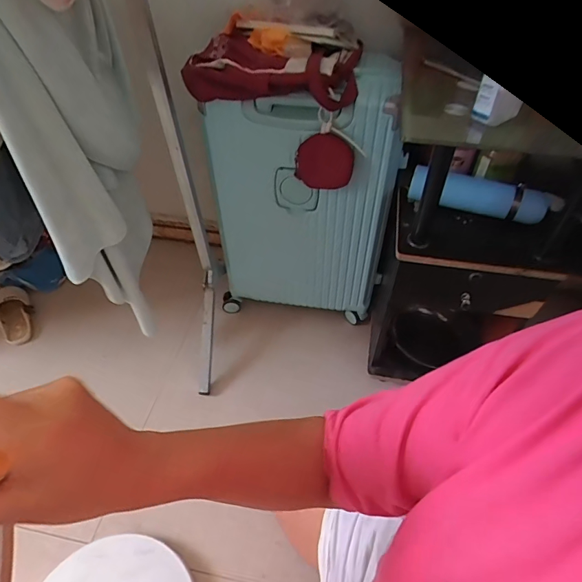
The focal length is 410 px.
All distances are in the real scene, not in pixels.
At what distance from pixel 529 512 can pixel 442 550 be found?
0.178 ft

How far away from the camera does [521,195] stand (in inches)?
29.63

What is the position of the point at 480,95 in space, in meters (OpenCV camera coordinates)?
(0.244, -0.251, 0.532)

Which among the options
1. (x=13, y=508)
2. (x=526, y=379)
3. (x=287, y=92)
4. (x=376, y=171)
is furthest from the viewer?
(x=376, y=171)

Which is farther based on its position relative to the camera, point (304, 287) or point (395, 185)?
point (304, 287)

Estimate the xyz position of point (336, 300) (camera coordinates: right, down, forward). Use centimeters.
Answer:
(13.0, 2.7, 119.6)

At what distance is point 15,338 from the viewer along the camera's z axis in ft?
3.928

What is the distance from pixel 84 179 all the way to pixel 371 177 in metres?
0.556

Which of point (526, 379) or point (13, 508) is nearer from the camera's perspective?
point (13, 508)

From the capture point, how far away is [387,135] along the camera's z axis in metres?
0.807

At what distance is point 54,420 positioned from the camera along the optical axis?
20.4cm

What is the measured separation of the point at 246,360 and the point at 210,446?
32.57 inches

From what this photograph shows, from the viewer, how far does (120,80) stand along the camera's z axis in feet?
2.725

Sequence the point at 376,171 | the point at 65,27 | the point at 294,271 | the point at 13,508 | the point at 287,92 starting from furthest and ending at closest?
the point at 294,271
the point at 376,171
the point at 287,92
the point at 65,27
the point at 13,508

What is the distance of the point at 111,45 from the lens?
2.524ft

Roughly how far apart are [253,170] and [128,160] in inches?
10.30

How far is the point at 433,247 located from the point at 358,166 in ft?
0.771

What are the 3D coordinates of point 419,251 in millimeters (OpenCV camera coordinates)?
(232, -72, 749)

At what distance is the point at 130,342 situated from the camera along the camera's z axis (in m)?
1.069

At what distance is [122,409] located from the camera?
40.69 inches

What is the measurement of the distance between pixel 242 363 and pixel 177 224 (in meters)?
0.593

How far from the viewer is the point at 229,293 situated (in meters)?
1.269

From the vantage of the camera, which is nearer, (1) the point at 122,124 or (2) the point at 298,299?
(1) the point at 122,124
